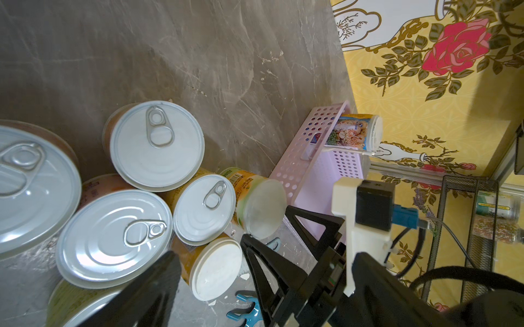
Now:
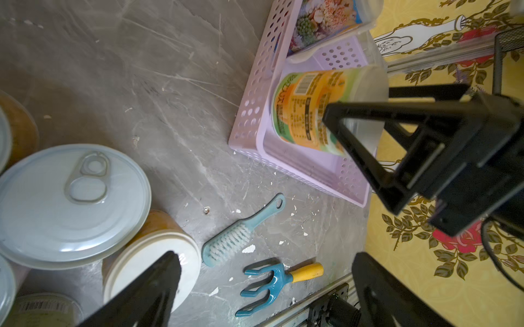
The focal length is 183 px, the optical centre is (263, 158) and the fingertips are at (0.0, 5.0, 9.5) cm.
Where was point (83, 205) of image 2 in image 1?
[207, 209]
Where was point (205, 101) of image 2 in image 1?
[259, 156]
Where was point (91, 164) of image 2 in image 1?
[218, 188]
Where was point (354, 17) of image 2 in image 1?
[363, 146]
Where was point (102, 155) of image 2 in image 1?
[224, 184]
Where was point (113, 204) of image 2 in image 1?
[218, 211]
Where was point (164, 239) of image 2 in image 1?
[230, 244]
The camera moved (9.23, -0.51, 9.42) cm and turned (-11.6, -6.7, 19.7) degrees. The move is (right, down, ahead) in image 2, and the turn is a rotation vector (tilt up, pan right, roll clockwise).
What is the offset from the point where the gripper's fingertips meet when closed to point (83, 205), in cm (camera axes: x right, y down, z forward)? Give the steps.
In image 1: (207, 209)
Lens distortion: small
Corrected for the turn = (207, 209) rotated by (11.6, 6.7, -19.7) degrees = (244, 182)
Disparity in x = 244 - 83 = 161 px
Pixels from centre = 244 - 263 = -19 px
Depth = (focal length · move right - pixels from centre · move ahead) / disparity = (183 · 9.23 - (-19) · 9.42) / 161 = (1689.09 - (-178.98)) / 161 = 1868.07 / 161 = 11.6 cm
Right of the camera ≈ -11.4 cm
Down from the camera ≈ 2.8 cm
From the fingertips = (right, down, depth) - fingertips = (-11.4, 2.8, 11.6) - (0.0, 5.0, 9.5) = (-11.4, -2.2, 2.1) cm
If I closed now, would that point be between the fingertips? no
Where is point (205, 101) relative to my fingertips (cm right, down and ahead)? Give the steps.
In image 1: (259, 156)
Lens distortion: small
Corrected for the turn = (259, 156) rotated by (11.6, 6.7, -19.7) degrees = (273, 117)
Disparity in x = 273 - 205 = 68 px
Pixels from centre = 273 - 263 = 10 px
Depth = (focal length · move right - pixels from centre · move ahead) / disparity = (183 · 9.23 - 10 · 9.42) / 68 = (1689.09 - 94.2) / 68 = 1594.89 / 68 = 23.5 cm
Right of the camera ≈ -7.4 cm
Down from the camera ≈ -6.9 cm
From the fingertips = (right, down, depth) - fingertips = (-7.4, -6.9, 23.5) - (0.0, 5.0, 9.5) = (-7.4, -11.9, 14.0) cm
If I closed now, would that point be between the fingertips? no
